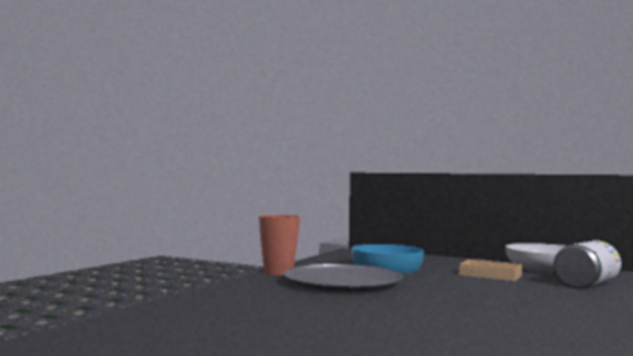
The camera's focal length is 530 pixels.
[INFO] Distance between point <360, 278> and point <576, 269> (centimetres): 36.4 cm
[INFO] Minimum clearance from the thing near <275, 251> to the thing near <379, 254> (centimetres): 12.6 cm
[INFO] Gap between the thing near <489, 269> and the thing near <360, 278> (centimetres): 15.4 cm
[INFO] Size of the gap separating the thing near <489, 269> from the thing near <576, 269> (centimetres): 6.4 cm
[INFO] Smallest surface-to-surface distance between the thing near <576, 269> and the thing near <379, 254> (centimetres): 23.4 cm
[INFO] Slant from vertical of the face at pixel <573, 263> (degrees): 0 deg
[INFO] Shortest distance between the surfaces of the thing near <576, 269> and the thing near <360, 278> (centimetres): 26.9 cm
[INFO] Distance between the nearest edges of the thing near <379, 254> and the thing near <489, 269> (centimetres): 7.3 cm
